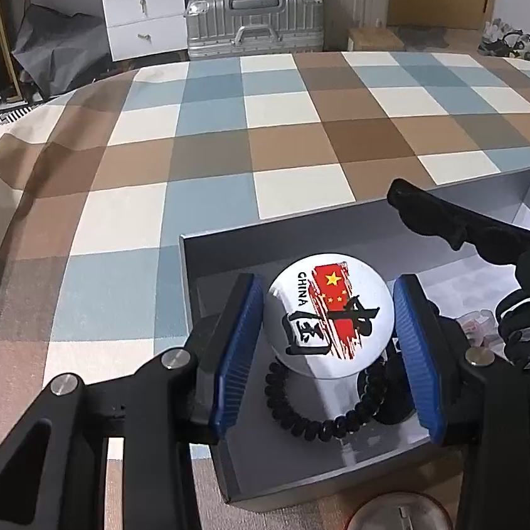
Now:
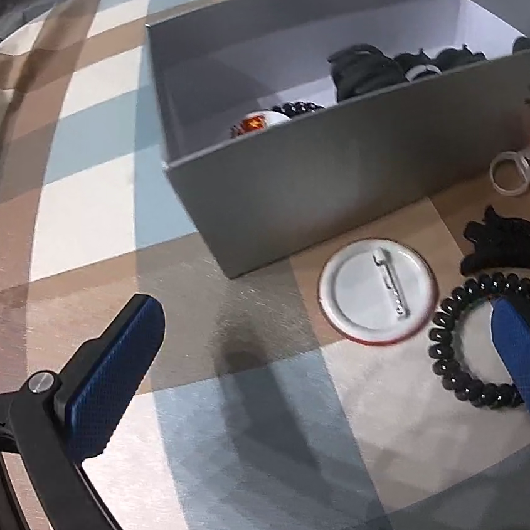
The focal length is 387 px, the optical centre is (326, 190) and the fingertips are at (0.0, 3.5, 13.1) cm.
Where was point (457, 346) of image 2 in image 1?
out of view
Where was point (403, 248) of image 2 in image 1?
[428, 501]
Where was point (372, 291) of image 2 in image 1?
out of view
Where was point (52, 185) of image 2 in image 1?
[59, 346]
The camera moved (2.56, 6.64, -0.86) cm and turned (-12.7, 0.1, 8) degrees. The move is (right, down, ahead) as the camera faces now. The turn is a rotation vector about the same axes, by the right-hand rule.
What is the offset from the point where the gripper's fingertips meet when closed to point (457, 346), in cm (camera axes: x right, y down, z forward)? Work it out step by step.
Match in image 1: out of view, so can't triangulate
Depth by eye ≈ 12.1 cm
Right of the camera ≈ 4.5 cm
Down from the camera ≈ 5.4 cm
Offset = (right, down, depth) − fingertips = (4.5, 5.4, 12.1) − (0.0, 3.5, 13.1) = (4.5, 1.9, -1.0) cm
Between the fingers? maybe
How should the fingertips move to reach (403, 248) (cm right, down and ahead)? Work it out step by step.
Match in image 1: (428, 501)
Lens distortion: too large to triangulate
Depth by eye ≈ 14.3 cm
Right of the camera = (x − centre x) × depth / focal length = (403 − 326) × 14.3 / 387 = 2.8 cm
Down from the camera = (y − centre y) × depth / focal length = (248 − 190) × 14.3 / 387 = 2.1 cm
Offset = (right, down, depth) − fingertips = (2.8, 2.1, 14.3) − (0.0, 3.5, 13.1) = (2.8, -1.4, 1.2) cm
Between the fingers? no
